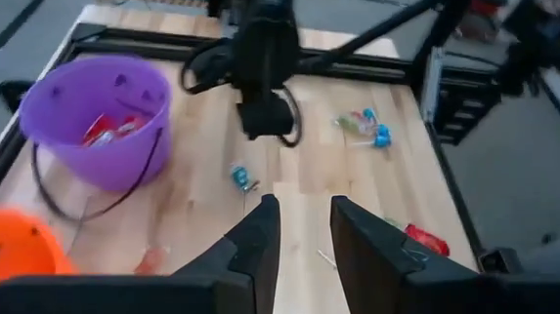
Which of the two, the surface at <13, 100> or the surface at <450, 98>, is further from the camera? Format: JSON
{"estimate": "surface at <450, 98>"}

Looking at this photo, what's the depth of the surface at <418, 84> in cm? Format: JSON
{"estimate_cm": 71.4}

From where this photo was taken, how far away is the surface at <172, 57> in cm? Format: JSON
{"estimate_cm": 66.6}

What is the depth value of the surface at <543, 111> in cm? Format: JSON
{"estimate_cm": 222.2}

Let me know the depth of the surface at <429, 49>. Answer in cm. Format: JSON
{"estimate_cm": 65.7}

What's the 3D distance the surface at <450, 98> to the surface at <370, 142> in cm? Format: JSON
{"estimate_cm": 29.9}

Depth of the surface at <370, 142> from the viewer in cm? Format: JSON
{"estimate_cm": 60.7}

